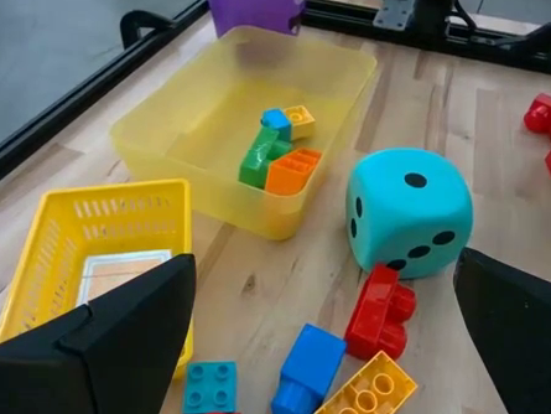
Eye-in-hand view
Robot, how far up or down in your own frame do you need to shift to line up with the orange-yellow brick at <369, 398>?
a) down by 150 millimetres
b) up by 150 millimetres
a
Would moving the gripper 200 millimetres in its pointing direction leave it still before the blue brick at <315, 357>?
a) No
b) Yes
a
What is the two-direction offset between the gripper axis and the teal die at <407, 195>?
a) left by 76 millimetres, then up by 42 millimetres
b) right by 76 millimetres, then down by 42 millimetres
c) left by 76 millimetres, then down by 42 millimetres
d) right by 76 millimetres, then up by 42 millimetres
b
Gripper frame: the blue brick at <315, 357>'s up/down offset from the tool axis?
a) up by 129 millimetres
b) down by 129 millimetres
b
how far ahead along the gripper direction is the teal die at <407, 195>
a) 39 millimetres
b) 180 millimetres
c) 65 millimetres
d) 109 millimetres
b
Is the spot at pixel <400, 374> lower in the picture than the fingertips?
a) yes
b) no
a
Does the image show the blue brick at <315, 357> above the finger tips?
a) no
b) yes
a
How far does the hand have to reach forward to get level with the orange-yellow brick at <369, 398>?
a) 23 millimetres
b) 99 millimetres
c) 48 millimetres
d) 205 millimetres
b
